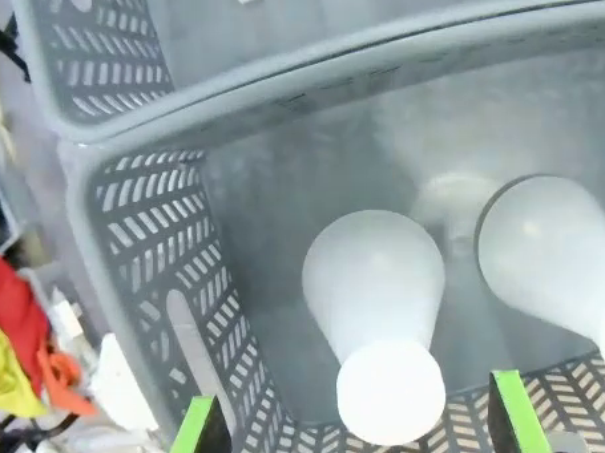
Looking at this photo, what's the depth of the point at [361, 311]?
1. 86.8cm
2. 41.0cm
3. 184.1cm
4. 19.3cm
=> 4
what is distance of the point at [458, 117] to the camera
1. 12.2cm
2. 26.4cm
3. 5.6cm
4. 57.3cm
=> 2
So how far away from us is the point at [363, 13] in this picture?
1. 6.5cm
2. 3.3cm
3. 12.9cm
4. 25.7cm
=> 4
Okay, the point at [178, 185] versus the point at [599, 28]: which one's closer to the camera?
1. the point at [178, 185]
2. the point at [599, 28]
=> 2
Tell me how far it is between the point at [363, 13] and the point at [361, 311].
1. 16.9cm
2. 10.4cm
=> 1
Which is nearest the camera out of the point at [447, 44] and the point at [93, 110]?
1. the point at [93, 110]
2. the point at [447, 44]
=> 2
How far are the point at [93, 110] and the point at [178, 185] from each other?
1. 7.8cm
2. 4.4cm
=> 1
